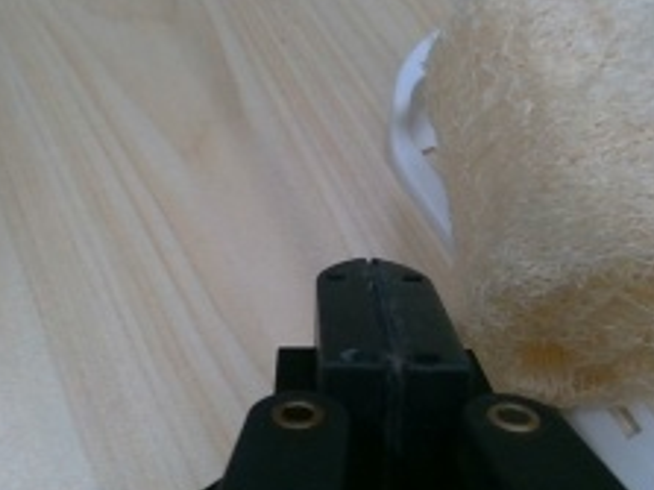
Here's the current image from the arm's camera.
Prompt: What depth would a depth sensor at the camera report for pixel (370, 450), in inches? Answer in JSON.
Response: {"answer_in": 3.0}

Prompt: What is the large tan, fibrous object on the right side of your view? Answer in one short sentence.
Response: It looks like a natural loofah sponge.

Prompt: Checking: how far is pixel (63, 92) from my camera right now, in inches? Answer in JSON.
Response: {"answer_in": 7.3}

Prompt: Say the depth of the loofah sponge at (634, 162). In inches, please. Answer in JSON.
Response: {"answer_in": 3.8}

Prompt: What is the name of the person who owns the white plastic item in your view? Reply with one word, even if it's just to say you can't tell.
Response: Unknown

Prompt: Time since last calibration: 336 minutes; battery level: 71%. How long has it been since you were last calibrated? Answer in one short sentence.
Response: It has been 336 minutes since my last calibration.

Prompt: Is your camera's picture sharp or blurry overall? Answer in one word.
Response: Blurry

